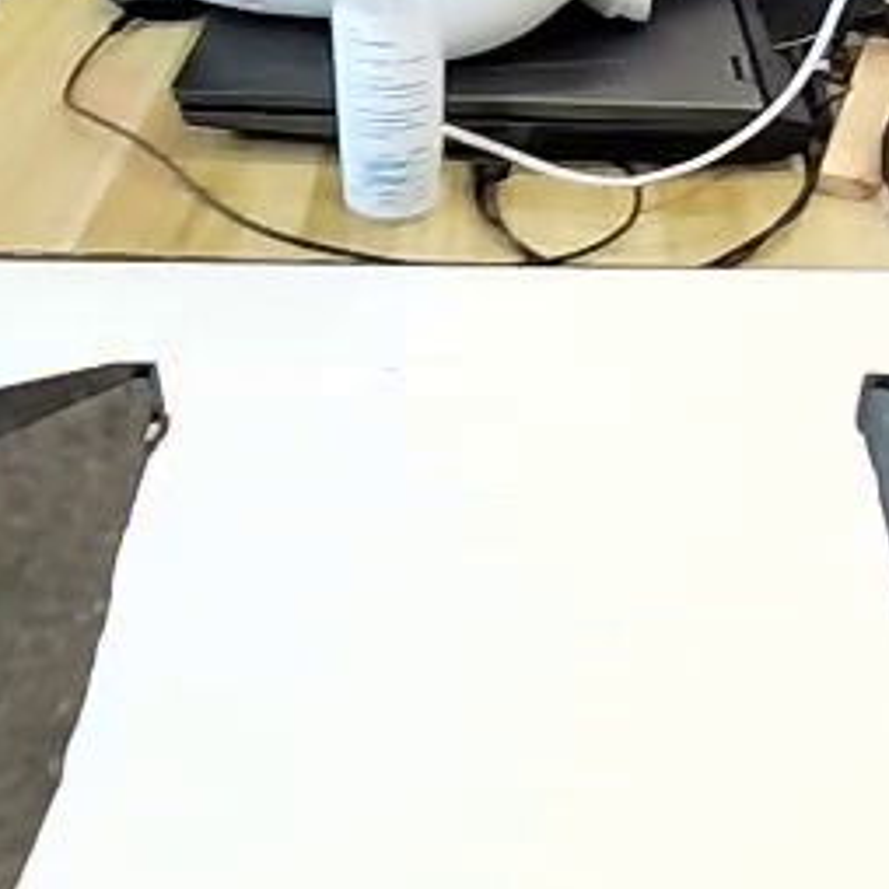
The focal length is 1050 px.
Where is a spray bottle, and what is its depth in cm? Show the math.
Pixel: (390, 26)
Opposite edges: (330, 21), (438, 16)
Apparent size = √((438 − 330)² + (21 − 16)²) = 108 px
Physical size ≈ 3.8 cm
Distance from the camera = focal length × physical size ÷ apparent size = 1050 × 3.8 ÷ 108 = 36.9 cm
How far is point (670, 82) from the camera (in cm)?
44.9
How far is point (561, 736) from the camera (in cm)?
25.4
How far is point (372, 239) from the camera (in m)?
0.410
